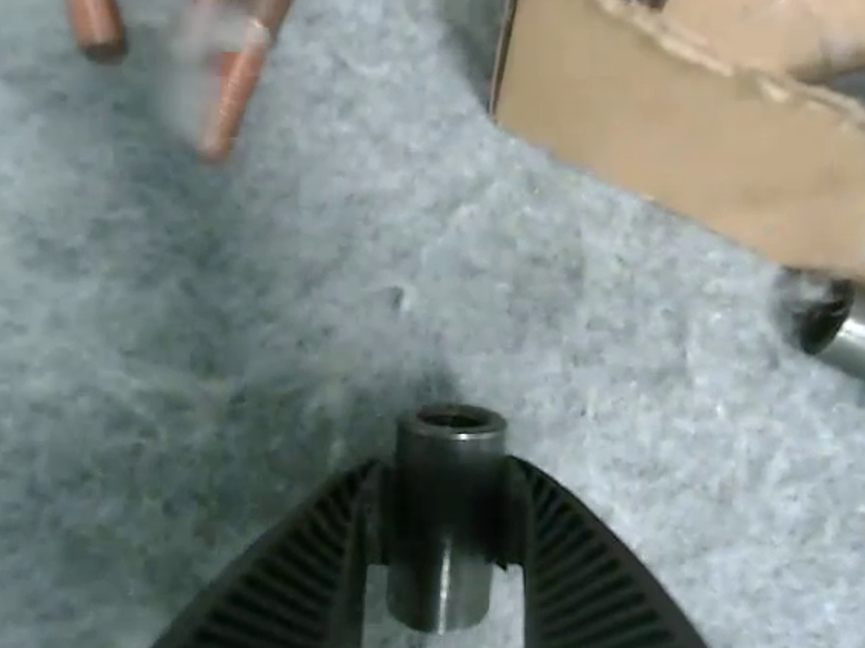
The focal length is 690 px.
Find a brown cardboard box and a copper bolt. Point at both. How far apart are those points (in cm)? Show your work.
Brown cardboard box: at (680, 104), depth ≈ 12.7 cm
Copper bolt: at (92, 2), depth ≈ 14.4 cm
Difference across the image ≈ 12.1 cm
Depth difference = 14.4 − 12.7 = 1.7 cm
Straight-line distance = √(difference across the image² + depth difference²) = √(12.1² + 1.7²) = 12.2 cm
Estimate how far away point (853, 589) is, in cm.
13.8
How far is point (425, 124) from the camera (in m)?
0.155
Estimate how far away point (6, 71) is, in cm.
14.4
